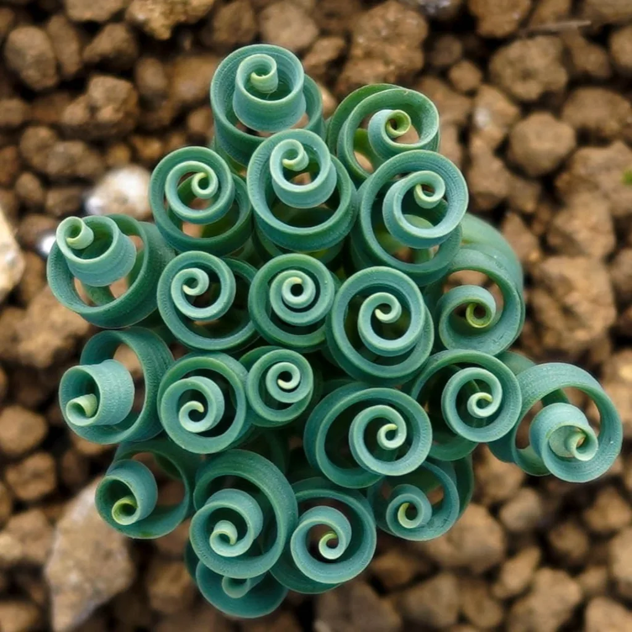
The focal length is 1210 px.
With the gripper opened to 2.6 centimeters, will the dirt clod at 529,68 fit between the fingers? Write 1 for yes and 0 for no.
1

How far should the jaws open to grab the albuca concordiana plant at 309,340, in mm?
72 millimeters

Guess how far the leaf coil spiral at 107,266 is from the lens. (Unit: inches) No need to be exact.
7 inches

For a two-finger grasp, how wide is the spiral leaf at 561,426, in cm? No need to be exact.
2 centimeters

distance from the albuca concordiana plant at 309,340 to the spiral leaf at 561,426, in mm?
37 millimeters

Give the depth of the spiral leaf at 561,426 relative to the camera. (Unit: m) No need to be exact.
0.17 meters

